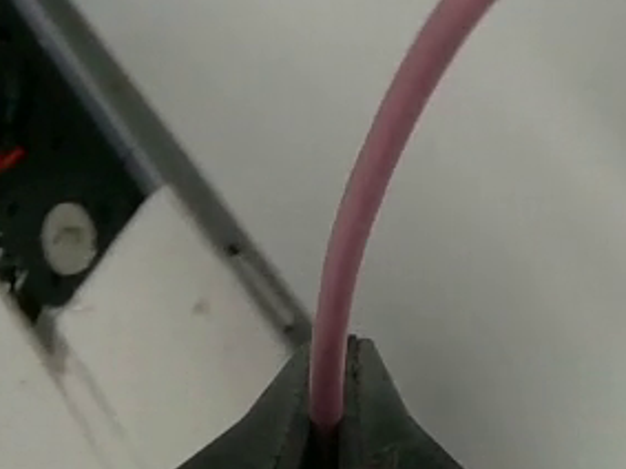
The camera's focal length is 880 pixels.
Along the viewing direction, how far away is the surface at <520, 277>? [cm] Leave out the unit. 25.8
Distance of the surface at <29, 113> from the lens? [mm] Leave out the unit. 375
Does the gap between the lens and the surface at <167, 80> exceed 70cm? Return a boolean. False
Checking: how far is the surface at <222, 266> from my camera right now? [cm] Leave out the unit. 32.4
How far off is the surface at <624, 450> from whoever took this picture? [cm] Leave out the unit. 24.1
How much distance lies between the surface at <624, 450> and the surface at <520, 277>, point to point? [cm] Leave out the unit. 5.7
